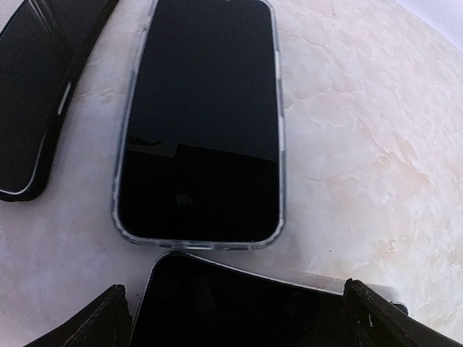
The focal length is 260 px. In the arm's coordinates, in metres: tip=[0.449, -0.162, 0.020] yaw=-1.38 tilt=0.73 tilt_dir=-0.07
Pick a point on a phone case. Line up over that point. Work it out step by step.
Phone case: at (169, 243)
Where the gripper would land: (231, 296)
Error right in the image ≈ -0.025 m
Error up in the image ≈ 0.023 m
Image right, in the arm's axes = (cos(yaw), sin(yaw)) = (cos(-1.38), sin(-1.38)) = (0.190, -0.982)
Image up, in the arm's axes = (-sin(yaw), cos(yaw)) = (0.982, 0.190)
Move = error right * image right + error up * image up = -0.025 * (0.190, -0.982) + 0.023 * (0.982, 0.190) = (0.018, 0.029) m
New position = tip + move = (0.449, -0.162) + (0.018, 0.029) = (0.467, -0.133) m
Length of the move = sqrt(0.018^2 + 0.029^2) = 0.034 m
Lined up before the move (within 0.02 m)? 0.034 >= 0.02, so no
